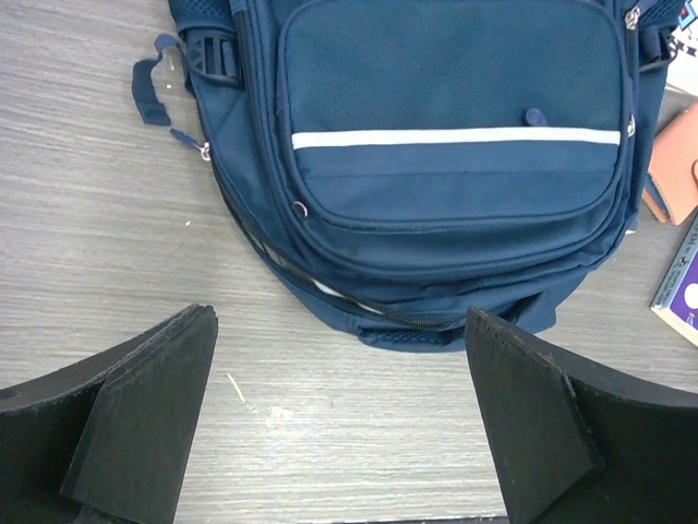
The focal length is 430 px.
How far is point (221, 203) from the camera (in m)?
0.316
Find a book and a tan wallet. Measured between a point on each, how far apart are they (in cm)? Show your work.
Book: at (674, 305), depth ≈ 39.6 cm
Tan wallet: at (670, 195), depth ≈ 40.2 cm
Gap in the image plane ≈ 10.3 cm
Depth gap = 40.2 - 39.6 = 0.6 cm
Straight-line distance = √(gap in the image plane² + depth gap²) = √(10.3² + 0.6²) = 10.3 cm
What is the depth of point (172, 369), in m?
0.111
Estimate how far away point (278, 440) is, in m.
0.318
